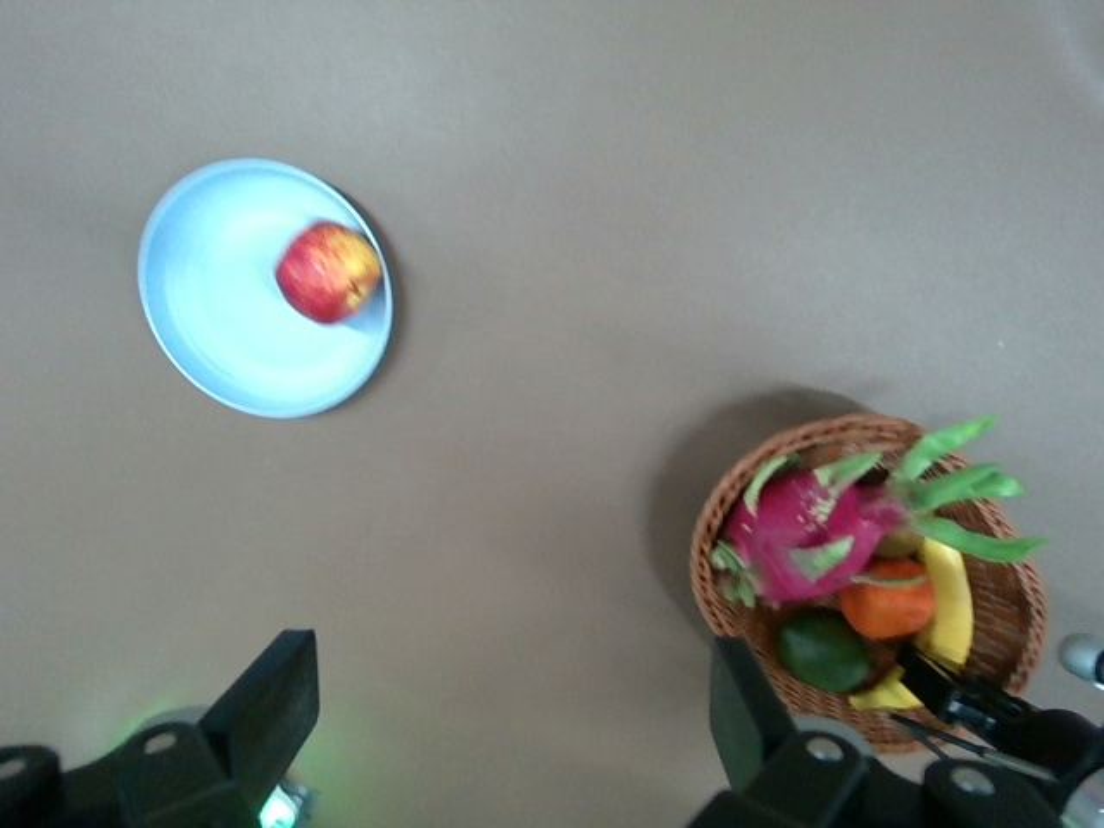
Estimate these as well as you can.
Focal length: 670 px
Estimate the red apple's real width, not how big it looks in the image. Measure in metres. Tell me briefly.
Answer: 0.065 m wide.
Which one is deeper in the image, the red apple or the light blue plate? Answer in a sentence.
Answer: My answer is the light blue plate.
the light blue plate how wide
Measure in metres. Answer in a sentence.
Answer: My estimate is 0.203 m.
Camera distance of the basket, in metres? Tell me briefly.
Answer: Close to 0.517 m.
